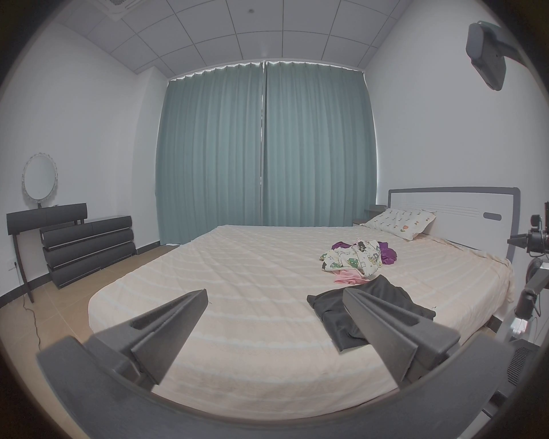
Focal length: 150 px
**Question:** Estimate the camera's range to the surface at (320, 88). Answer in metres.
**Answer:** 1.674

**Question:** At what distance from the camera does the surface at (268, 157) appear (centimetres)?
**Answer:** 183.0

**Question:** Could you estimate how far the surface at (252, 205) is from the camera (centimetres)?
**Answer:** 188.8

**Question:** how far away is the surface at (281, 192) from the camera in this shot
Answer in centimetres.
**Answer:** 188.7

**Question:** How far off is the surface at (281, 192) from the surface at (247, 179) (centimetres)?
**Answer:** 46.3

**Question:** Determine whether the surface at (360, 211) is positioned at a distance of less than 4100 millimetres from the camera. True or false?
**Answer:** true

